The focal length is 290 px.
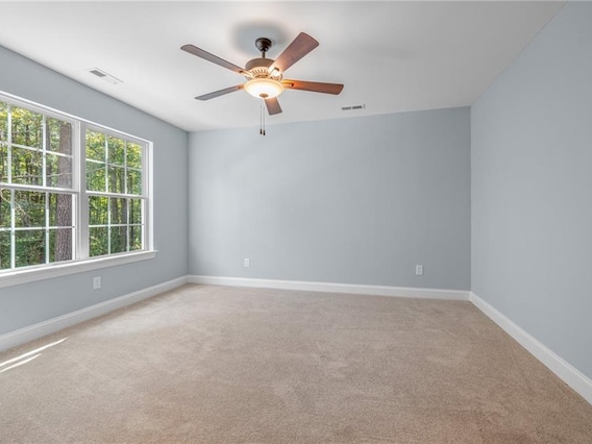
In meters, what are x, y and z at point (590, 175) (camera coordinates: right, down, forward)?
(1.84, -0.29, 1.86)

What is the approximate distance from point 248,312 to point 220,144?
288 centimetres

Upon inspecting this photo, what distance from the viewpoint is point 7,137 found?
2.63 m

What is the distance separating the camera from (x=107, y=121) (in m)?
3.56

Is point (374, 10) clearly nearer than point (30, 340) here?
Yes

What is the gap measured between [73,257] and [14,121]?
56.7 inches

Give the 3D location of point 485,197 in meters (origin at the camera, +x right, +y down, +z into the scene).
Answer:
(2.26, -0.29, 3.53)

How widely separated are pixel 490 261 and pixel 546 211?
1.24m

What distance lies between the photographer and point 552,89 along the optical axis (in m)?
2.24

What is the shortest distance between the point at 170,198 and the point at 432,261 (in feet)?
13.3

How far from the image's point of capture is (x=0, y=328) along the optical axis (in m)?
2.48

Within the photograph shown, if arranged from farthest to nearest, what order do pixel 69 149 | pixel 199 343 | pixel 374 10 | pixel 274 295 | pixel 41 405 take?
1. pixel 274 295
2. pixel 69 149
3. pixel 199 343
4. pixel 374 10
5. pixel 41 405

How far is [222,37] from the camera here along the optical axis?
240 centimetres

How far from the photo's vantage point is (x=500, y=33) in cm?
237

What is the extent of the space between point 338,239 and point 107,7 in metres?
3.58

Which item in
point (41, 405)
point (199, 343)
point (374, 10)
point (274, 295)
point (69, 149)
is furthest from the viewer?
point (274, 295)

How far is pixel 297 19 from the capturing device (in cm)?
218

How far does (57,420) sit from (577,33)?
13.1ft

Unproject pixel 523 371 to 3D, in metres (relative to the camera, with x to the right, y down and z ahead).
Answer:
(1.68, 1.10, 2.18)

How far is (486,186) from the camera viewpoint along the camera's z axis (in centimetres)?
350

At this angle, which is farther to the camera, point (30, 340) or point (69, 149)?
point (69, 149)

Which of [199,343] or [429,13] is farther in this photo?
[199,343]

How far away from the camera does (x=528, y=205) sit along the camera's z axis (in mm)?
2564
